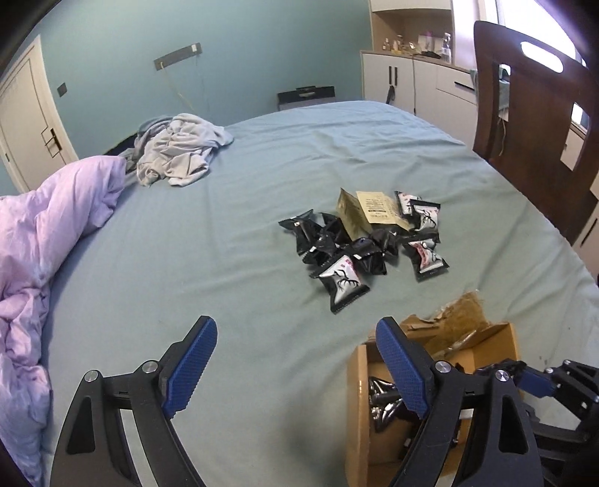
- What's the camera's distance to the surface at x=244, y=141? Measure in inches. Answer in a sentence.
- Its depth is about 25.1 in.
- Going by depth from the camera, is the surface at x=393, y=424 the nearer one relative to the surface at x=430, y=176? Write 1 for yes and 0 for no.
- 1
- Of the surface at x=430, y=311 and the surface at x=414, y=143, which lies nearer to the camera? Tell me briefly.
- The surface at x=430, y=311.
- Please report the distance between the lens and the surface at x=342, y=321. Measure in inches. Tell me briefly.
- Roughly 9.9 in from the viewpoint.
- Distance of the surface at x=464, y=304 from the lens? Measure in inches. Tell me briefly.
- Depth: 6.0 in.
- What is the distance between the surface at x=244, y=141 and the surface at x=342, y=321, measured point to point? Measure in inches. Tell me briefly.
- Approximately 24.2 in.
